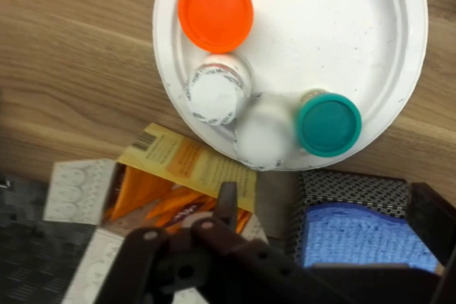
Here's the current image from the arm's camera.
To put the white plate at (x=337, y=41) at the image centre by turning the camera, should the camera turn right or left?
=> right
Would tapping the teal lid from the right move it closer to the middle of the image?
=> yes
Would pushing the white-topped bottle at (x=220, y=81) to the left, as seen from the camera, move it toward the teal lid?
=> no
With pixel columns counted from the left edge, is the centre column minus the white plate at (x=337, y=41)'s column negative or positive?
=> negative
